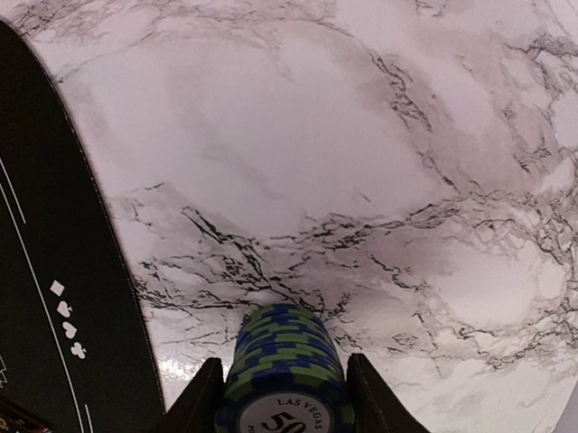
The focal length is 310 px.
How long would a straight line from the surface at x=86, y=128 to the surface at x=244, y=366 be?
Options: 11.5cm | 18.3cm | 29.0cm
11.5cm
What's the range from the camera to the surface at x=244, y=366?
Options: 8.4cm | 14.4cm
8.4cm
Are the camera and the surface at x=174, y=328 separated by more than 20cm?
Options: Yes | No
No
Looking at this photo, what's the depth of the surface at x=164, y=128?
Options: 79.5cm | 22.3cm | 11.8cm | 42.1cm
11.8cm
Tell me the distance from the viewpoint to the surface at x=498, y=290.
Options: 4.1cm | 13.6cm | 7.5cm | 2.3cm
13.6cm
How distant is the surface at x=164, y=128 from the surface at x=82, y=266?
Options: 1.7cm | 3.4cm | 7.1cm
7.1cm
